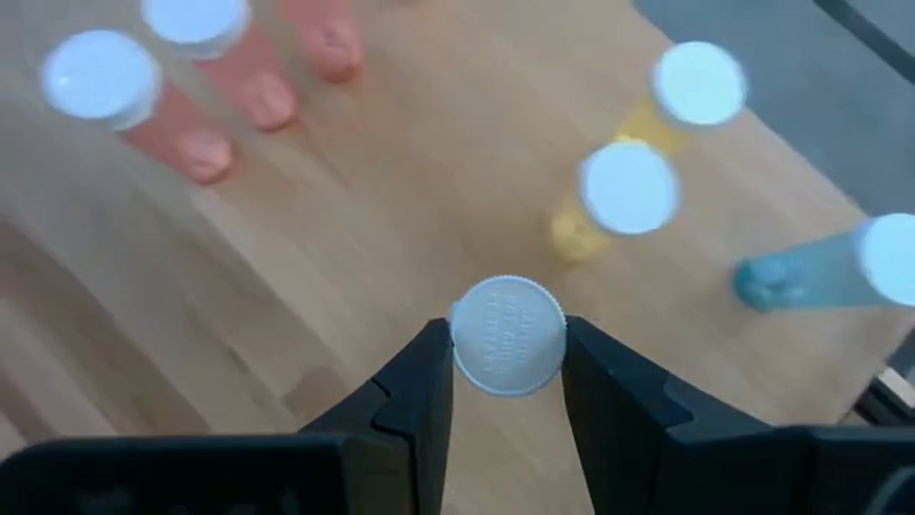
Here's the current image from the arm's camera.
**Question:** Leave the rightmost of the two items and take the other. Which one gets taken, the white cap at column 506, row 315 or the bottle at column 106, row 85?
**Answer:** the bottle

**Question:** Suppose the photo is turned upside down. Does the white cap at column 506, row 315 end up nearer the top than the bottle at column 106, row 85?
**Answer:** yes

